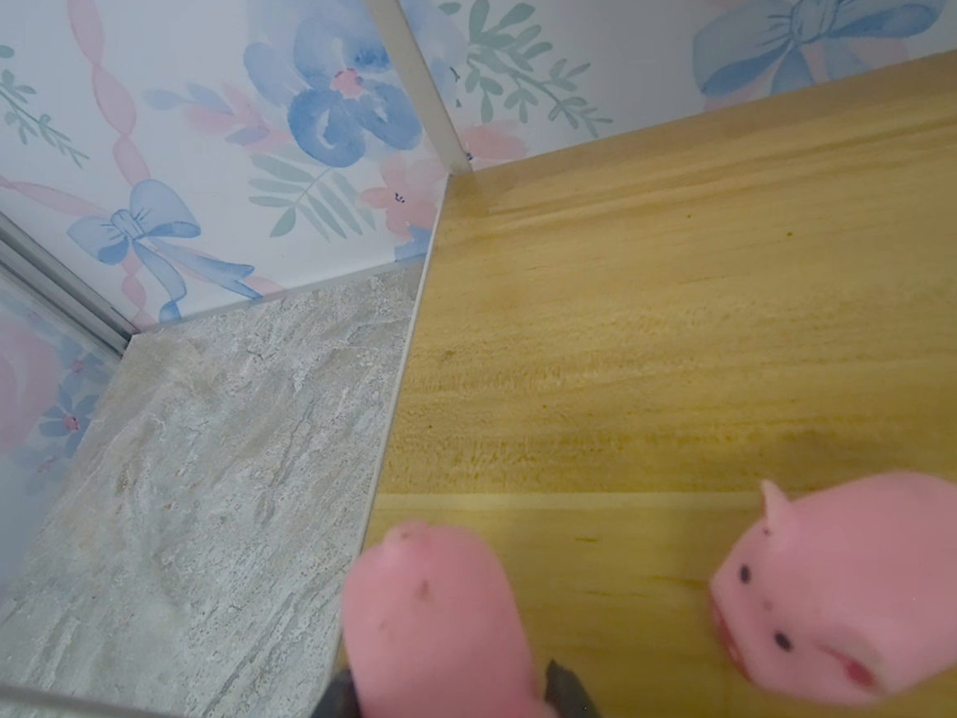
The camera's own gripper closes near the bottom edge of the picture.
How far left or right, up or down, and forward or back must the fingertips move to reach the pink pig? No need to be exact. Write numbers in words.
Zero centimetres to the left; two centimetres up; zero centimetres back.
